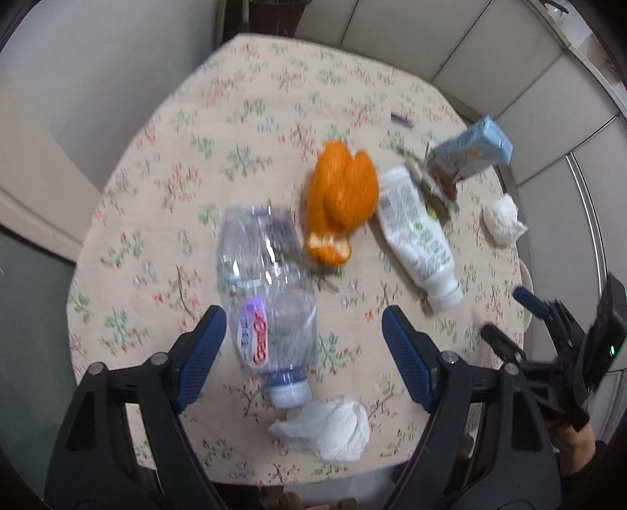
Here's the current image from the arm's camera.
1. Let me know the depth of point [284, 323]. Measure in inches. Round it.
7 inches
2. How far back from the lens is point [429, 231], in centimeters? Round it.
23 centimeters
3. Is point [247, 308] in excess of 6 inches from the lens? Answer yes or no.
Yes
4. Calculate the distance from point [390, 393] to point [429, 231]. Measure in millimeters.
173 millimeters
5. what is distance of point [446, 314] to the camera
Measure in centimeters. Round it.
24 centimeters
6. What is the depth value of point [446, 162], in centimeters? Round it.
25 centimeters
